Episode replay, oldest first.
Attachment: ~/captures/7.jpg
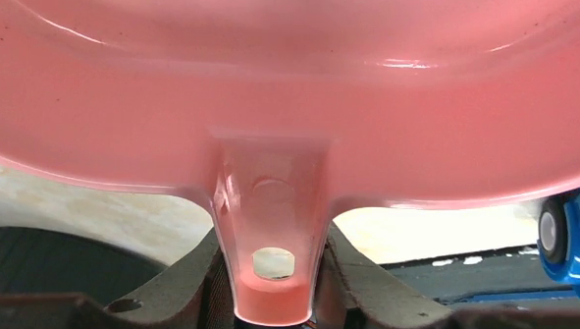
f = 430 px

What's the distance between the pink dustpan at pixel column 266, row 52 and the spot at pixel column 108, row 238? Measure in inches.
~9 in.

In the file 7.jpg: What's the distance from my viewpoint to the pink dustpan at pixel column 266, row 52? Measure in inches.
~4 in.

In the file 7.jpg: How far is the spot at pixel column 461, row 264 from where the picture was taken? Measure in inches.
~10 in.

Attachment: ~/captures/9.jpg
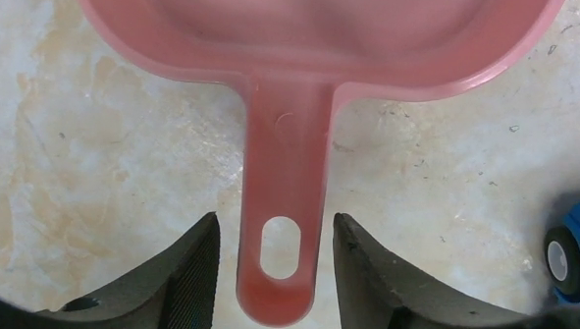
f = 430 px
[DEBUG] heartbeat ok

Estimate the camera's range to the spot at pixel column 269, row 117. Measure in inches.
~5 in.

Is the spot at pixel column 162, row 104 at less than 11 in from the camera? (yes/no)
Yes.

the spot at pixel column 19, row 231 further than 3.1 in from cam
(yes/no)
Yes.

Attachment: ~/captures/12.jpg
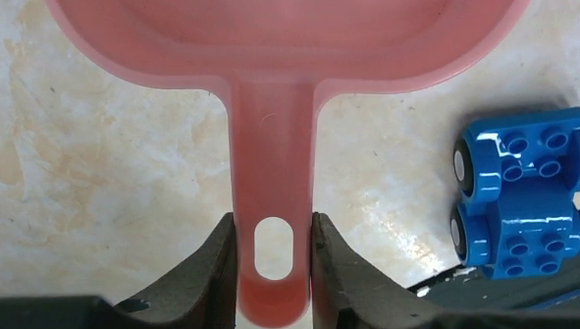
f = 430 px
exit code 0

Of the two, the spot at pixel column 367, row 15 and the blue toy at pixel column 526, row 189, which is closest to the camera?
The spot at pixel column 367, row 15.

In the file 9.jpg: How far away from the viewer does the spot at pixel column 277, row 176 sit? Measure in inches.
~5 in.

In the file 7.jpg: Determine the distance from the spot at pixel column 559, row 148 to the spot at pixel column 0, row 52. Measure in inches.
~5 in.

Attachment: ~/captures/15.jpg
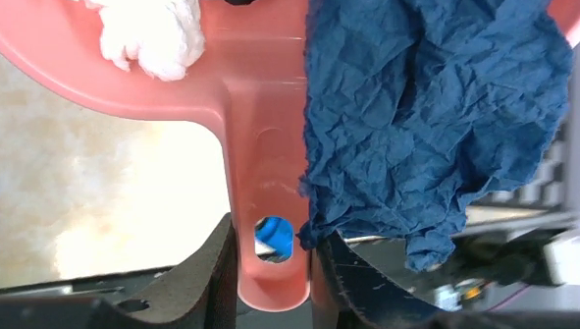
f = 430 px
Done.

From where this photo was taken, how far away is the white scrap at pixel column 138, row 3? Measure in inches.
~4 in.

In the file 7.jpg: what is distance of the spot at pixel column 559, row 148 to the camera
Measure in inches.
~3 in.

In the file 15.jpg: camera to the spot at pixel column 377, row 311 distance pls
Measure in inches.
~3 in.

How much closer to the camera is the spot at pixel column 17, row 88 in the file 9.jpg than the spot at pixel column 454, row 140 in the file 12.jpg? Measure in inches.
2 in.

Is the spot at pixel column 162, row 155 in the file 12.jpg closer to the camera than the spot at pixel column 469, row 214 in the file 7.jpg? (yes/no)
No.

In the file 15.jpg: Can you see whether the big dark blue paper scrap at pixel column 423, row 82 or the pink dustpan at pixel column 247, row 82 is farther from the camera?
The pink dustpan.

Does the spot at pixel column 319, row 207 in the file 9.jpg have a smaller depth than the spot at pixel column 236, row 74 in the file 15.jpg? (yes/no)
No.

